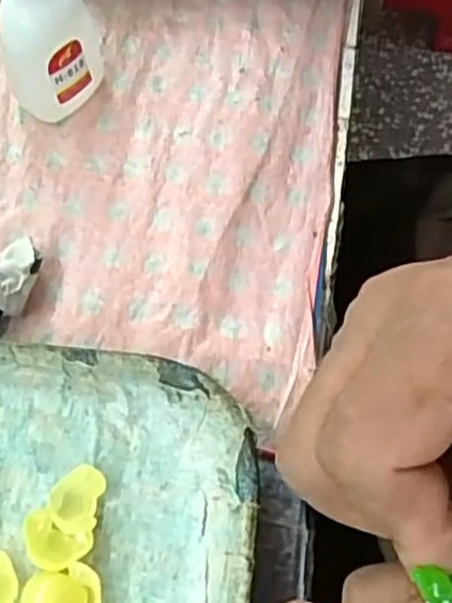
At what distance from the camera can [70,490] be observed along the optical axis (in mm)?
267

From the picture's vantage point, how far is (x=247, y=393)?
29.3 centimetres

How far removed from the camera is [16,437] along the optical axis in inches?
10.89

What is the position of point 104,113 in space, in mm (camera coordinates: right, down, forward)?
(-57, -88, 336)

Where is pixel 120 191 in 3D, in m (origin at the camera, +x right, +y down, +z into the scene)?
(-0.047, -0.049, 0.322)

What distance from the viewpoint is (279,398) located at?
293mm

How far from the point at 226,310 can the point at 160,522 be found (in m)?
0.088

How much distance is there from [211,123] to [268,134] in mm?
27

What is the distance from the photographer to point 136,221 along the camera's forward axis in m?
0.317

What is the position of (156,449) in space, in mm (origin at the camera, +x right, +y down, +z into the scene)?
(-26, 54, 277)

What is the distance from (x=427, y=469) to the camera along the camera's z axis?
0.590 ft

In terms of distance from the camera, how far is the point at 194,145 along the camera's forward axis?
33.3cm

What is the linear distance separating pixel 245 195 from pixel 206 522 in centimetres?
13.9

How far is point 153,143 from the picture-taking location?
331 mm

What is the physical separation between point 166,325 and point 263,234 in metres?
0.062

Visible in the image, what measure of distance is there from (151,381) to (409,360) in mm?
120

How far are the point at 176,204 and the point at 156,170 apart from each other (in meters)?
0.019

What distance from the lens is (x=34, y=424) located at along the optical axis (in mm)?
279
